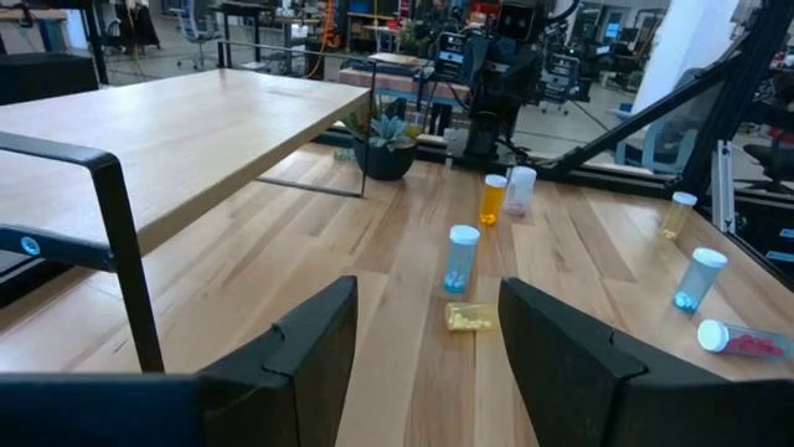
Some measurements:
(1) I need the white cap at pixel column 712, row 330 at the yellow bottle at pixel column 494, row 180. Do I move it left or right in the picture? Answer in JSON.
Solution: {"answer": "left"}
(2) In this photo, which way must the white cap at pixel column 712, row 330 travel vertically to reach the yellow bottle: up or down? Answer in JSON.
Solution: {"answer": "up"}
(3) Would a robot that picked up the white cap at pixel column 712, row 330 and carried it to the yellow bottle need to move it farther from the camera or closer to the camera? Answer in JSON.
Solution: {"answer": "farther"}
